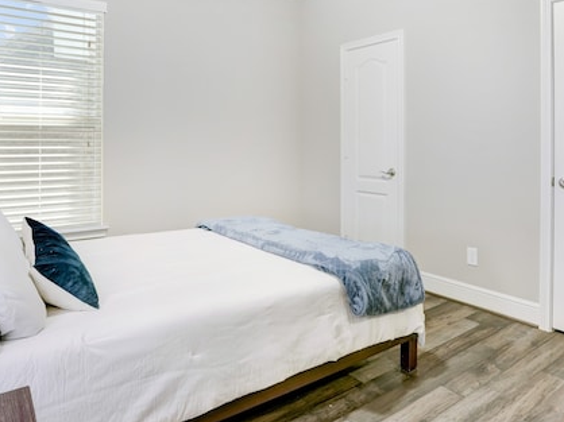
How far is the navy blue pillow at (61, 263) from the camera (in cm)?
173.7
